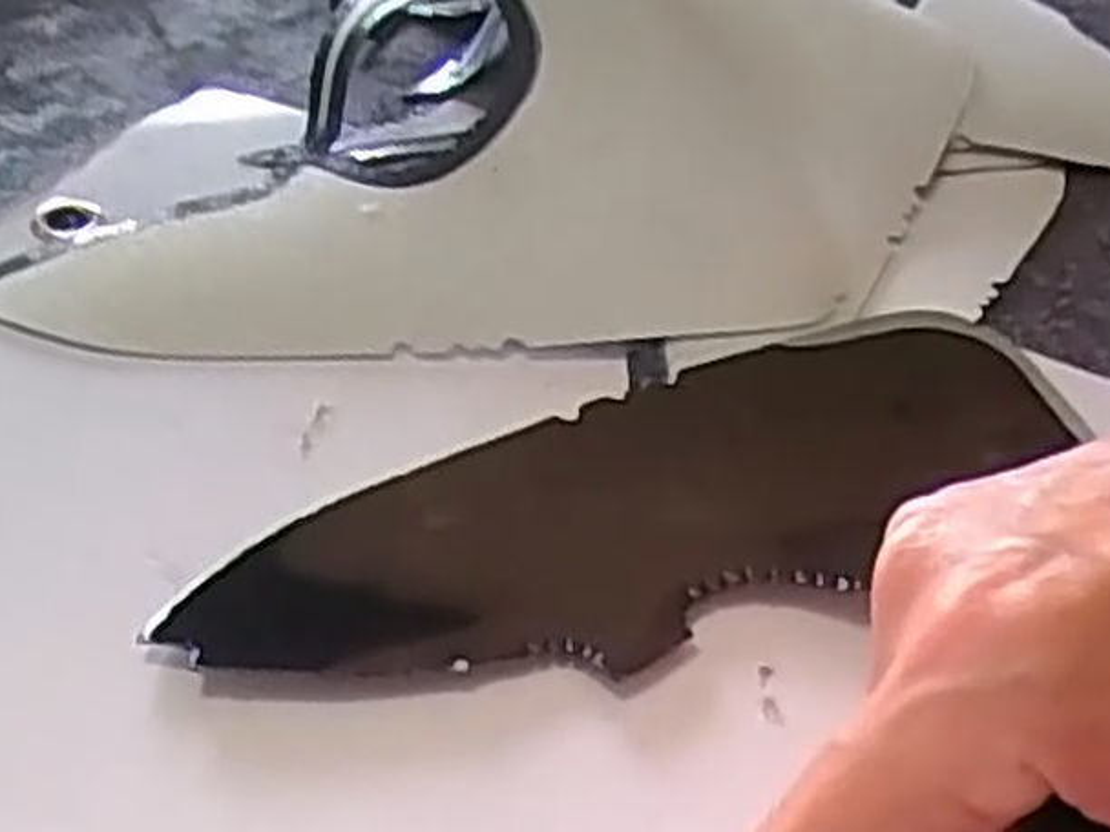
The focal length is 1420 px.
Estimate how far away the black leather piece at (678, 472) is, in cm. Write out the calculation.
Edges: (204, 664), (1033, 364)
Real size: about 16.8 cm
Apparent size = sqrt((1033 - 204)^2 + (664 - 364)^2) = 882 px
Depth = focal length * real size / apparent size = 1420 * 16.8 / 882 = 27.0 cm
